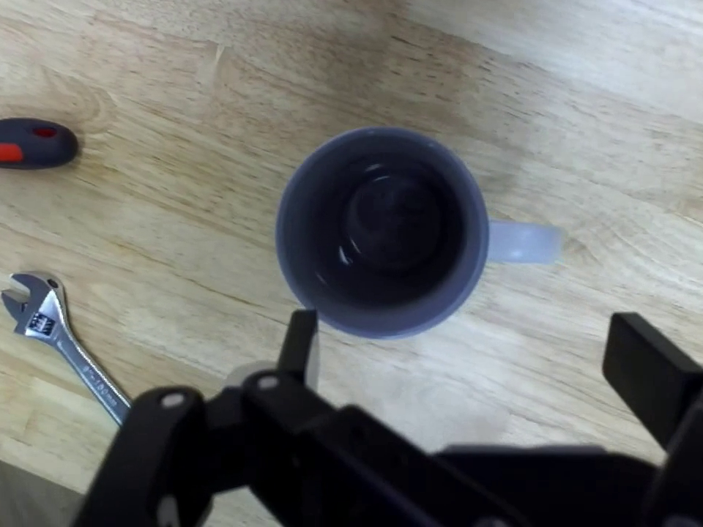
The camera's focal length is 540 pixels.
If you measured straight from pixel (x=169, y=238) to pixel (x=135, y=435) with a ruler, what would you get?
27.4 centimeters
which is deeper pixel (x=540, y=361) or pixel (x=135, y=435)
Pixel (x=540, y=361)
Roughly how far is pixel (x=540, y=361) from pixel (x=87, y=357) in the actual scene?
30.0 centimeters
